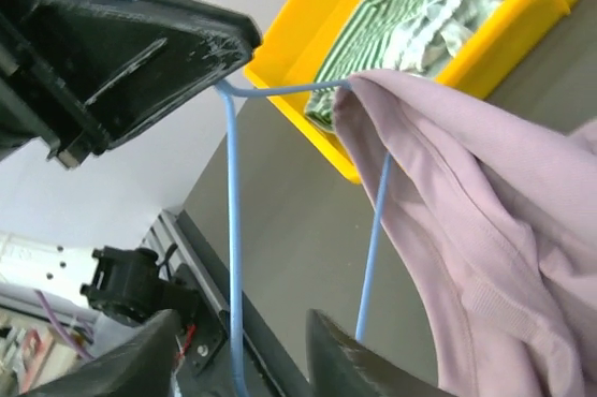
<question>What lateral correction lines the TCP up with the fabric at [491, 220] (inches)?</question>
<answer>right 5.8 inches</answer>
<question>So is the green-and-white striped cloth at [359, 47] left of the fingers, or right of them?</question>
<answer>right</answer>
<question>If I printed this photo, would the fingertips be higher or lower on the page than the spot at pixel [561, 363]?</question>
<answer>higher</answer>
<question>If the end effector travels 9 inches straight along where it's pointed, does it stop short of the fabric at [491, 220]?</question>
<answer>no</answer>
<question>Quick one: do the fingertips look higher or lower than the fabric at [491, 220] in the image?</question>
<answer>lower</answer>
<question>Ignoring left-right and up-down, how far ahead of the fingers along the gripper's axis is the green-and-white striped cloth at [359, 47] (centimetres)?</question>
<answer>40.9 centimetres</answer>
